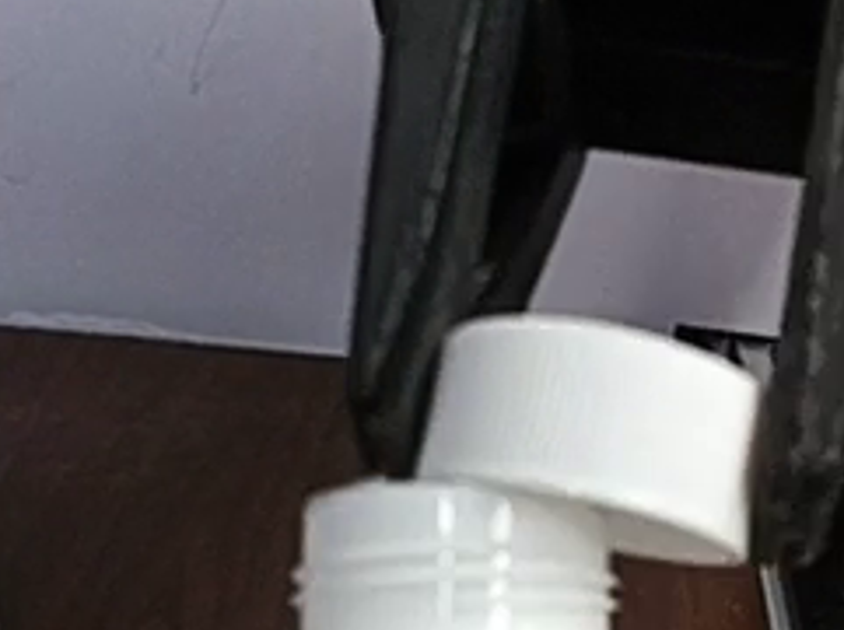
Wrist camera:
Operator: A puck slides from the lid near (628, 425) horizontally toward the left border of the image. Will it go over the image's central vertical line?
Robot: yes
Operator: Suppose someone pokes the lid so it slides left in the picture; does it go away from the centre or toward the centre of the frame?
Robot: toward the centre
